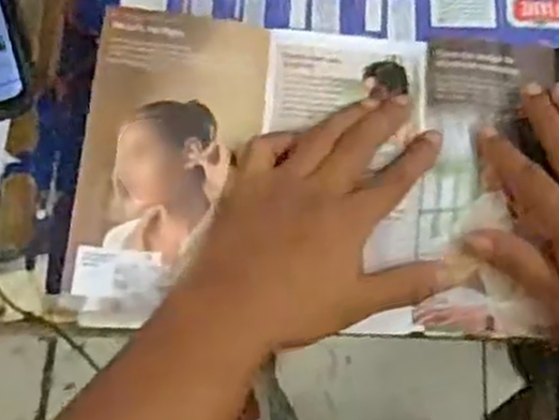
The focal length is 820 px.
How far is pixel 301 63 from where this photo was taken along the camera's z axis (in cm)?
50.2

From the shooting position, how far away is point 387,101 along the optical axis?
489 millimetres

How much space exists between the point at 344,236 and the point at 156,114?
0.132 meters

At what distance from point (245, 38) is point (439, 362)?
79.7 cm

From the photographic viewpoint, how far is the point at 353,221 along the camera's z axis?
46.4cm

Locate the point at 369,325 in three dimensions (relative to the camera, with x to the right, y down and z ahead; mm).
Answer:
(51, 63, 467)

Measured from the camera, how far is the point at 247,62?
0.500 metres

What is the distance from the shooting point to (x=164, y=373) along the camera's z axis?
376 mm

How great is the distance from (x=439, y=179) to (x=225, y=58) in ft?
0.492

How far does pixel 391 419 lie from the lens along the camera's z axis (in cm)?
118.2

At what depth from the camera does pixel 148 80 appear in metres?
0.486

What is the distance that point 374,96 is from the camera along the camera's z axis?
49.8 centimetres

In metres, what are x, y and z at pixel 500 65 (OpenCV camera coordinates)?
(0.138, -0.089, 0.493)

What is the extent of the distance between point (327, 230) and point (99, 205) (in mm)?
131

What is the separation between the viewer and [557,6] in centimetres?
50.5

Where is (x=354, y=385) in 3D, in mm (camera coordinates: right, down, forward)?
(108, 240, 1179)
